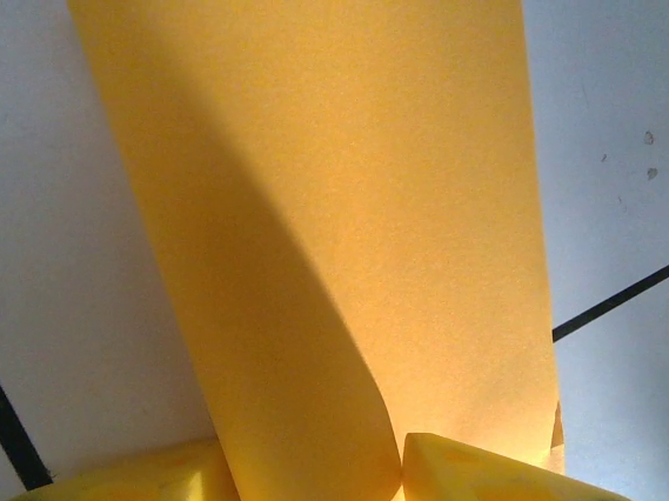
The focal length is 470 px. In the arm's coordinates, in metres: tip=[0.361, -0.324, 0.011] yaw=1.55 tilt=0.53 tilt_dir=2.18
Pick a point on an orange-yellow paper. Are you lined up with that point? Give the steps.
Orange-yellow paper: at (329, 153)
Where the gripper would land: (312, 454)
Error right in the picture ≈ 0.003 m
Error up in the picture ≈ 0.059 m
Picture right, in the arm's axes = (cos(yaw), sin(yaw)) = (cos(1.55), sin(1.55)) = (0.021, 1.000)
Picture up, in the arm's axes = (-sin(yaw), cos(yaw)) = (-1.000, 0.021)
Move = error right · picture right + error up · picture up = 0.003 · (0.021, 1.000) + 0.059 · (-1.000, 0.021) = (-0.059, 0.004) m
Goal = tip + move = (0.361, -0.324) + (-0.059, 0.004) = (0.302, -0.320) m
Distance to move = √((-0.059)² + 0.004²) = 0.059 m
Lined up (within 0.02 m)? 0.059 ≥ 0.02, so no
